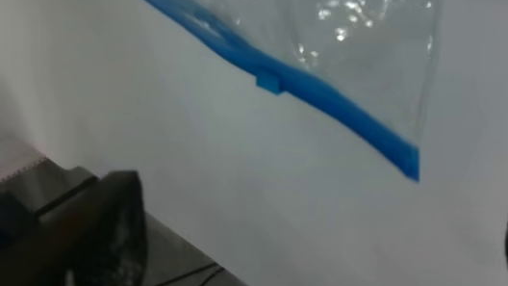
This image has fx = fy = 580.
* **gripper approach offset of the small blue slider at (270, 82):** 0.071 m
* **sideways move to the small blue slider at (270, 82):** Left: 0.016 m
